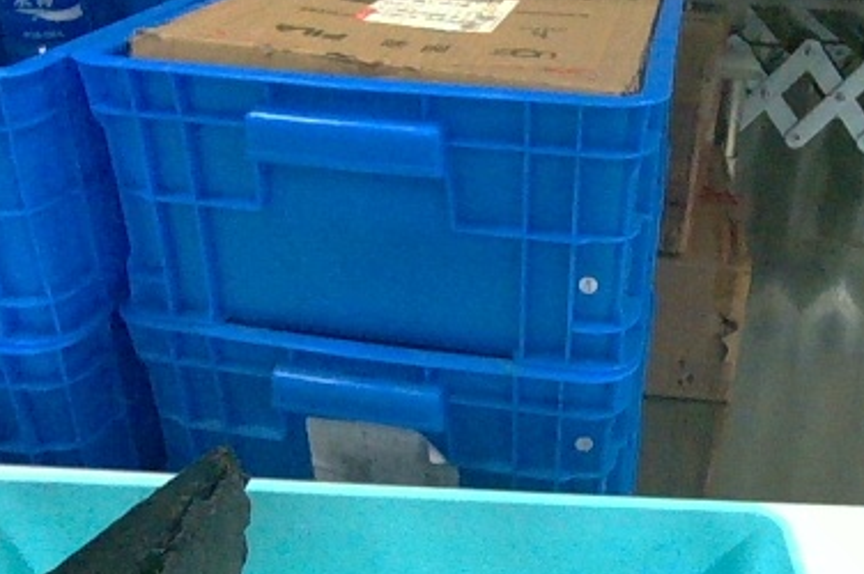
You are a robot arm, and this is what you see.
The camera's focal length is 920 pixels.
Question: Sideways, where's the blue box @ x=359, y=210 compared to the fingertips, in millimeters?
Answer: Left: 114 millimeters.

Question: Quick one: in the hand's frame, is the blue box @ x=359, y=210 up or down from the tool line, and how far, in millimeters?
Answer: Down: 146 millimeters.

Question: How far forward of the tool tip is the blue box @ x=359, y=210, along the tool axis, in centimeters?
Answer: 36.8 centimeters.

